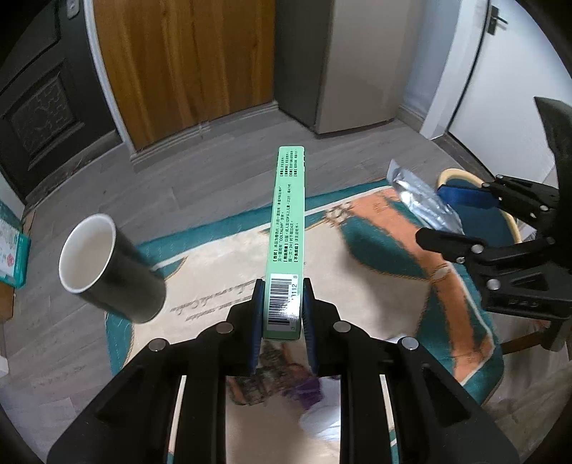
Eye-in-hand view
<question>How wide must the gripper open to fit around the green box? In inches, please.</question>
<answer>0.8 in.</answer>
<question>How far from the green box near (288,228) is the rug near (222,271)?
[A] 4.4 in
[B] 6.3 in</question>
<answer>[B]</answer>
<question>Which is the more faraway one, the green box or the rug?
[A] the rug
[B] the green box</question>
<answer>[A]</answer>
